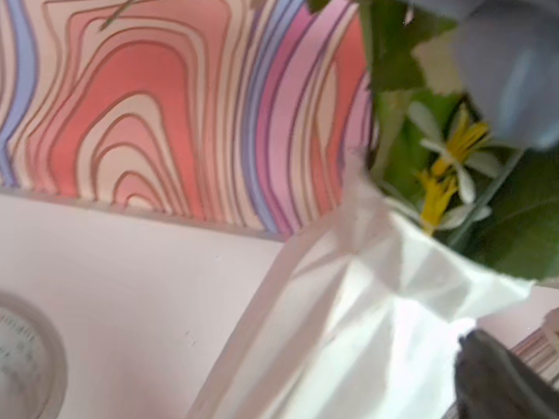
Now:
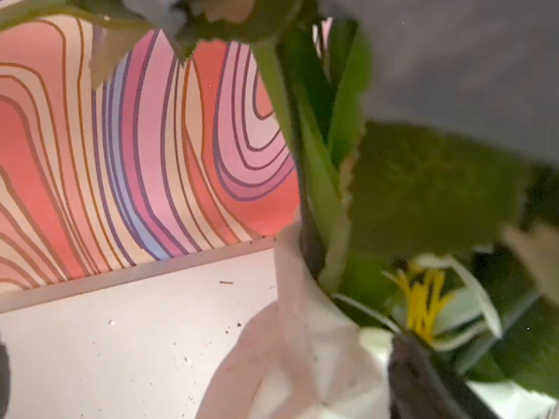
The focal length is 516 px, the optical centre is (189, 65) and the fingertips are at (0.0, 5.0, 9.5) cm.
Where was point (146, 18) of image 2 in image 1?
out of view
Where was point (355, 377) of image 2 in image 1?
[378, 231]
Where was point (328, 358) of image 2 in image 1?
[364, 218]
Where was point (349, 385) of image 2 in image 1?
[373, 236]
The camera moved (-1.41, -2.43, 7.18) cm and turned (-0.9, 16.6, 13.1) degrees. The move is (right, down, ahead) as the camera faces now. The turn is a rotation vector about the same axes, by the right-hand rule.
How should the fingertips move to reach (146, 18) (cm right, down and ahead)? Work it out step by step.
Same point in image 1: out of view, so can't triangulate
Estimated depth ≈ 7.6 cm
Right of the camera = (x − centre x) × depth ÷ focal length = (146 − 189) × 7.6 ÷ 516 = -0.6 cm
Down from the camera = (y − centre y) × depth ÷ focal length = (18 − 65) × 7.6 ÷ 516 = -0.7 cm
Offset = (right, down, depth) − fingertips = (-0.6, -0.7, 7.6) − (0.0, 5.0, 9.5) = (-0.6, -5.7, -1.9) cm
Would the fingertips close on that exact spot? no
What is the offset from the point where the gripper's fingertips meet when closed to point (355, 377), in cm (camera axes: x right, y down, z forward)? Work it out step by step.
Same point in image 1: (378, 231)
Lens distortion: small
With the camera's turn undone = (378, 231) rotated by (0.9, -16.6, -13.1) degrees = (250, 184)
Parallax in y = 184 − 377 = -193 px
Pixels from centre = 184 − 65 = 119 px
Depth = (focal length × move down − pixels from centre × move ahead) ÷ parallax = (516 × (-2.43) − 119 × 7.18) ÷ (-193) = (-1253.88 − 854.42) ÷ (-193) = -2108.3 ÷ (-193) = 10.9 cm
Right of the camera ≈ 3.5 cm
Down from the camera ≈ 6.2 cm
Offset = (right, down, depth) − fingertips = (3.5, 6.2, 10.9) − (0.0, 5.0, 9.5) = (3.5, 1.2, 1.4) cm
Would the fingertips close on that exact spot? maybe
